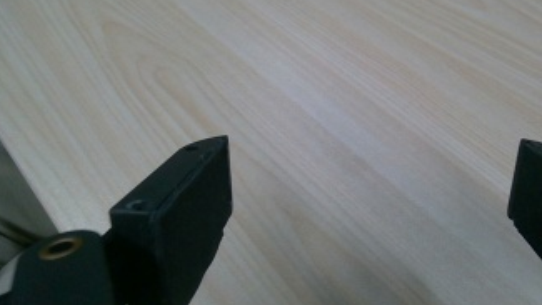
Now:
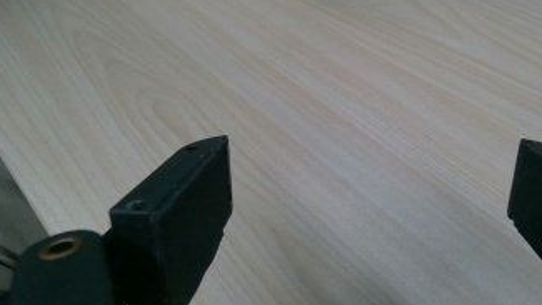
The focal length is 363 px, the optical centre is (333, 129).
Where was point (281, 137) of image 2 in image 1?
[293, 111]
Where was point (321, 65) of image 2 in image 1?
[336, 34]
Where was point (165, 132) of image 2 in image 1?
[168, 101]
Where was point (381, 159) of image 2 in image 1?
[400, 137]
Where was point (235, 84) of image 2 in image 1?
[244, 51]
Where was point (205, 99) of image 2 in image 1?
[211, 67]
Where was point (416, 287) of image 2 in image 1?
[437, 275]
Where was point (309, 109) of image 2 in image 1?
[323, 81]
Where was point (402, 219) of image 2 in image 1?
[423, 202]
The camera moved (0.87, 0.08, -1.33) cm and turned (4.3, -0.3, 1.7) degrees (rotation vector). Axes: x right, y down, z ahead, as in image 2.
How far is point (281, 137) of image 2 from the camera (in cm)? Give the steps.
Same point in image 1: (293, 111)
Lens distortion: small
Corrected for the turn = (293, 111) rotated by (-4.3, 0.3, -1.7) degrees = (295, 139)
Parallax in x = 295 - 281 = 14 px
Pixels from centre = 295 - 333 = -38 px
Depth = (focal length * move right - pixels from centre * move ahead) / parallax = (363 * 0.87 - (-38) * (-1.33)) / 14 = (315.81 - 50.54) / 14 = 265.27 / 14 = 18.9 cm
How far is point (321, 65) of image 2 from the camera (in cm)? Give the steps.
Same point in image 1: (336, 34)
Lens distortion: small
Corrected for the turn = (336, 34) rotated by (-4.3, 0.3, -1.7) degrees = (335, 63)
Parallax in x = 335 - 321 = 14 px
Pixels from centre = 335 - 333 = 2 px
Depth = (focal length * move right - pixels from centre * move ahead) / parallax = (363 * 0.87 - 2 * (-1.33)) / 14 = (315.81 - (-2.66)) / 14 = 318.47 / 14 = 22.7 cm
